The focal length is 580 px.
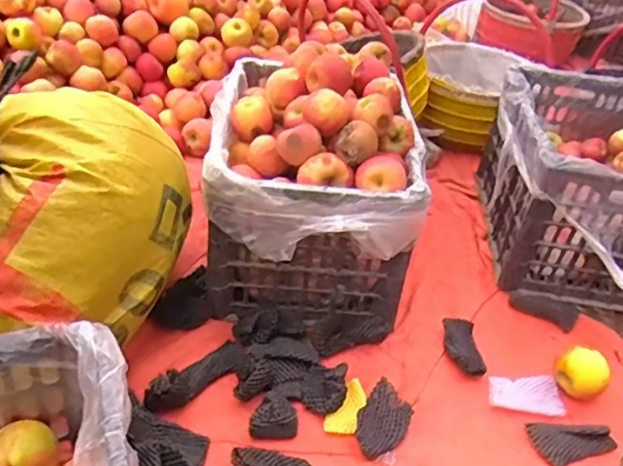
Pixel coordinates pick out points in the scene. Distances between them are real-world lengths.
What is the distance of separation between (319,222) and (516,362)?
1.460 feet

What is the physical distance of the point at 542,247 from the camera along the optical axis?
115.9cm

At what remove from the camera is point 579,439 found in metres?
0.895

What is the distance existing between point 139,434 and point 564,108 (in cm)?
121.3

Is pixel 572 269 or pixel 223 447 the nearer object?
pixel 223 447

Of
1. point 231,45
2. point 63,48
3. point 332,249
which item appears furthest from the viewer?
point 231,45

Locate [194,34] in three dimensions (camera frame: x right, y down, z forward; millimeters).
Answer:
(-323, -548, 1603)

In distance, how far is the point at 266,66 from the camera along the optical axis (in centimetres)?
122.7

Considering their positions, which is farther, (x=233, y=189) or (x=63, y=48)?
(x=63, y=48)

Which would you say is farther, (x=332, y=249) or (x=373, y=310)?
(x=373, y=310)

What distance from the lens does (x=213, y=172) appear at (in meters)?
0.857

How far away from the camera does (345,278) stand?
1.008 meters

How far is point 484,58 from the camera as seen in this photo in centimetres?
178.0

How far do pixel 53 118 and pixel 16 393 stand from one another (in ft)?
1.168

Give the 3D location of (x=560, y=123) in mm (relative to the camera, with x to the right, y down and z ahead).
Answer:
(621, -272, 1448)

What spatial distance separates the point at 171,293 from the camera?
1.026m

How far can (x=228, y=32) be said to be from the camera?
5.420ft

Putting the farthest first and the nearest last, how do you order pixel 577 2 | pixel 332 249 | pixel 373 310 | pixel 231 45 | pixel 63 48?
pixel 577 2 > pixel 231 45 > pixel 63 48 > pixel 373 310 > pixel 332 249

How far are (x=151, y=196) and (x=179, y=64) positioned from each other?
0.818 meters

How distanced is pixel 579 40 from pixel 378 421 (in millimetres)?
1977

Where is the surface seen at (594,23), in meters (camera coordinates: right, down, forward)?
(1.102, -0.817, 2.260)

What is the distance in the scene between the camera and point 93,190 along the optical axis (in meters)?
0.733

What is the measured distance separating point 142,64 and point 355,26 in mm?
891
